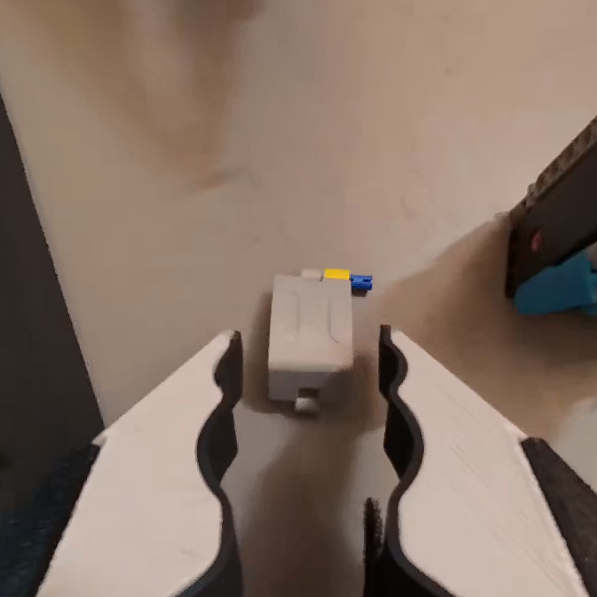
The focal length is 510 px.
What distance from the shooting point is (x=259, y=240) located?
177mm

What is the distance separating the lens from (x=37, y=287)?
161 mm

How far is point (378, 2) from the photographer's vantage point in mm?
207

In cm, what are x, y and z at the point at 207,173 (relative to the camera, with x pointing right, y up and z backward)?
(-3.0, 3.9, -18.4)

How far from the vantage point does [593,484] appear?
15.3cm

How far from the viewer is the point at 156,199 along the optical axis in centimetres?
18.1

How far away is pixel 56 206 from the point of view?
17.9cm

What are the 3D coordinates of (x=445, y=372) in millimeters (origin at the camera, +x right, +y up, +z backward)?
(33, -17, -109)

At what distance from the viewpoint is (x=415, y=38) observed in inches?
7.98

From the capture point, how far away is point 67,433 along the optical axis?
0.143 meters

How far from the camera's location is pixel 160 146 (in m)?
0.187

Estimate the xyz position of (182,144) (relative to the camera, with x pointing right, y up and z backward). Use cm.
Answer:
(-3.9, 4.9, -18.7)
